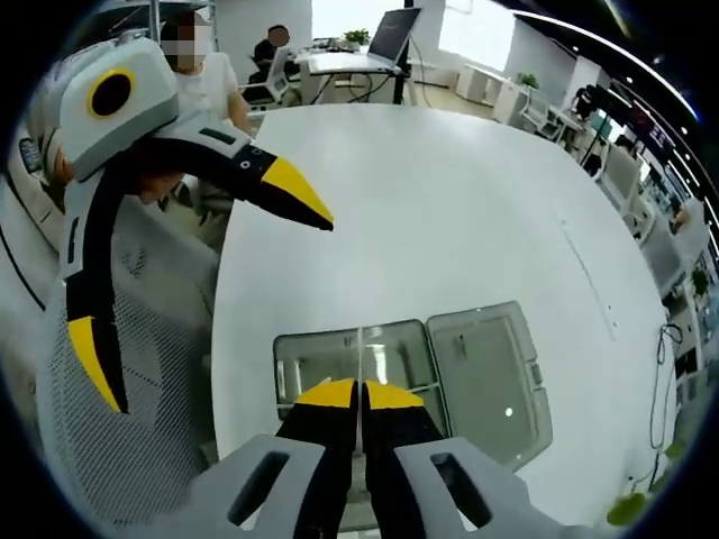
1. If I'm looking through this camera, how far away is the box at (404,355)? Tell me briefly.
20.5 cm from the camera.
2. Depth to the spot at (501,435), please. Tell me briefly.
Roughly 14.3 cm from the viewpoint.
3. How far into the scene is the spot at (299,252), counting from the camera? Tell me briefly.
About 26.1 cm.
